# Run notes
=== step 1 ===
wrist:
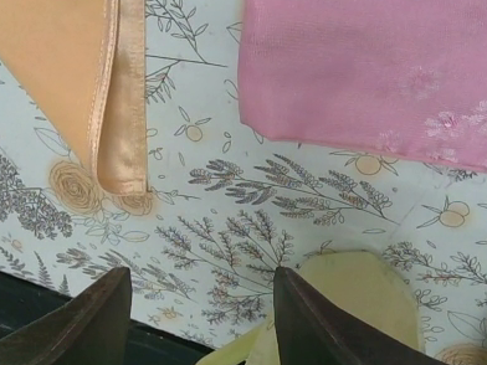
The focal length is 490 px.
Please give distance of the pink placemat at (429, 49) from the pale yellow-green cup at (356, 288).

108 millimetres

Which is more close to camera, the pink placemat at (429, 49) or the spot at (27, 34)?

The pink placemat at (429, 49)

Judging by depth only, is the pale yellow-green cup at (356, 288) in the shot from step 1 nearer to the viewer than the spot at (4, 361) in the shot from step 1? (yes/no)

No

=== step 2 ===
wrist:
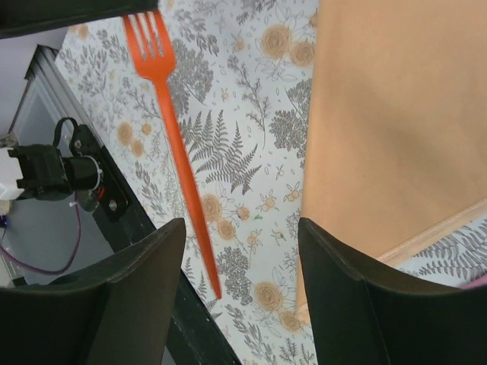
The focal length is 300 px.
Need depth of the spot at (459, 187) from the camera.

282 millimetres

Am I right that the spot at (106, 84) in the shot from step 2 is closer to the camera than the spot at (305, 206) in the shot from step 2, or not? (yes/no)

No

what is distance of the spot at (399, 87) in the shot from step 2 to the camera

300 millimetres

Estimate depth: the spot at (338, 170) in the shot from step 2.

336 millimetres

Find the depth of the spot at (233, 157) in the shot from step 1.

259 millimetres

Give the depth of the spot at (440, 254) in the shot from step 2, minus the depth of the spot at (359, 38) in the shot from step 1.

90 millimetres

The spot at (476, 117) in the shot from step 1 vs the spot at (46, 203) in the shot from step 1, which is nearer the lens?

The spot at (476, 117) in the shot from step 1

